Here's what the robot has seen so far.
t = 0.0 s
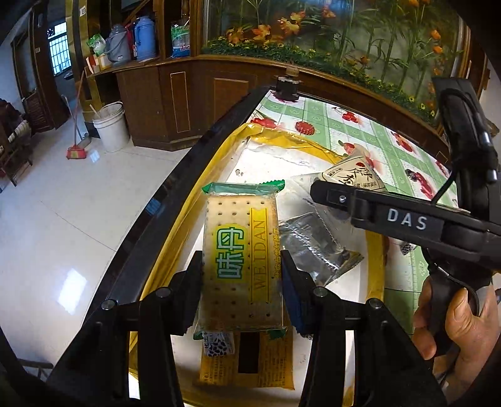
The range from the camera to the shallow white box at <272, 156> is 269 mm.
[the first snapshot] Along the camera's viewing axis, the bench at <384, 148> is 356 mm out.
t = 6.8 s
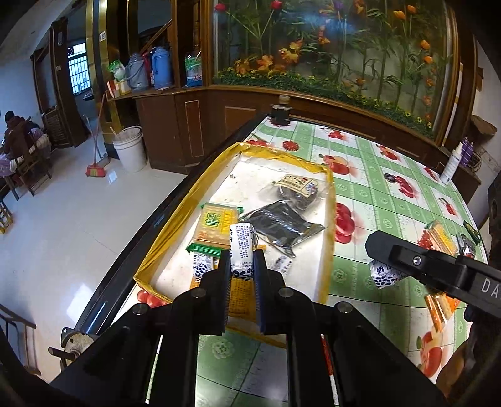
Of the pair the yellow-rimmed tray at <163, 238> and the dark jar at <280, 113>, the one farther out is the dark jar.
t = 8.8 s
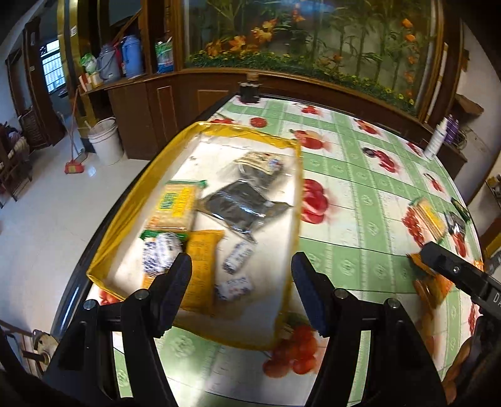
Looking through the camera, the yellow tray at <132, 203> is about 203 mm away.
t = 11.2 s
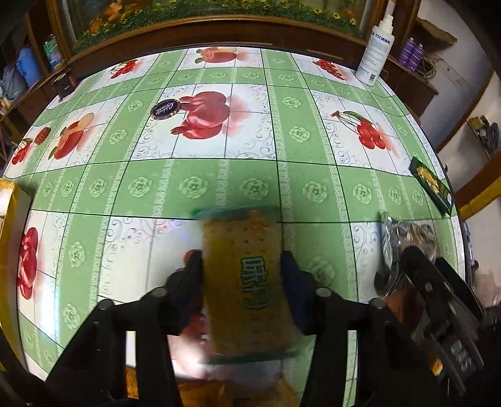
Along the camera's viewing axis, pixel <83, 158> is 167 mm out.
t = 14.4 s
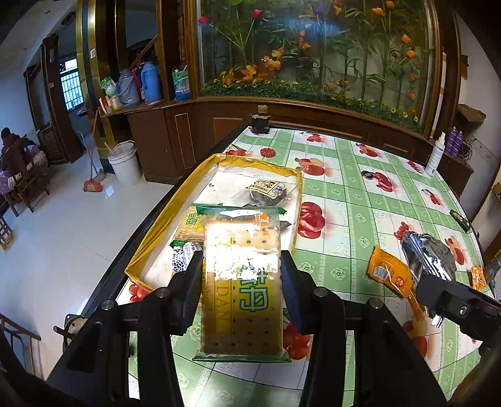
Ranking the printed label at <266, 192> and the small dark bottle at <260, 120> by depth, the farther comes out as the small dark bottle.
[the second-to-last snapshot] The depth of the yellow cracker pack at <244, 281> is 102 mm.
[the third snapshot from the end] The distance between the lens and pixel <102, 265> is 156 mm.
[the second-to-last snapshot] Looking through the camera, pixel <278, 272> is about 104 mm away.
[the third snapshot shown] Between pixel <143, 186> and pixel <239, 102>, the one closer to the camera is pixel <143, 186>.
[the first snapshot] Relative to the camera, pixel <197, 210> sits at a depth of 174 mm.
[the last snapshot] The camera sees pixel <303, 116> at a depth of 1153 mm.
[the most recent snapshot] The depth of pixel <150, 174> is 1681 mm.
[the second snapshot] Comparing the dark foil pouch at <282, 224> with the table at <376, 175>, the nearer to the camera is the dark foil pouch.
